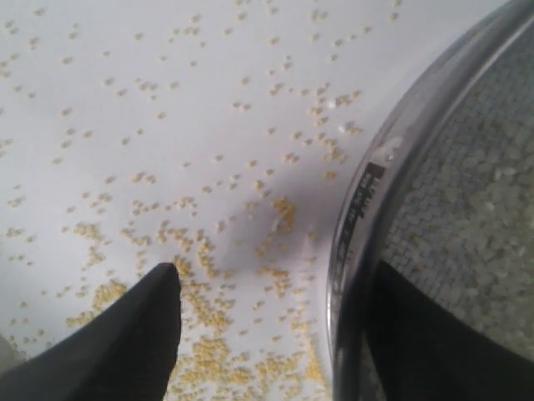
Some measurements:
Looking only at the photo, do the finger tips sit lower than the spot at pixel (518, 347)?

no

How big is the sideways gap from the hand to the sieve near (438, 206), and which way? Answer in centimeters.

right 5.2 centimeters

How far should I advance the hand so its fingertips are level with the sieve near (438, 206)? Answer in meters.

0.016 meters

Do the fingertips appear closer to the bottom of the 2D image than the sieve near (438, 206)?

yes

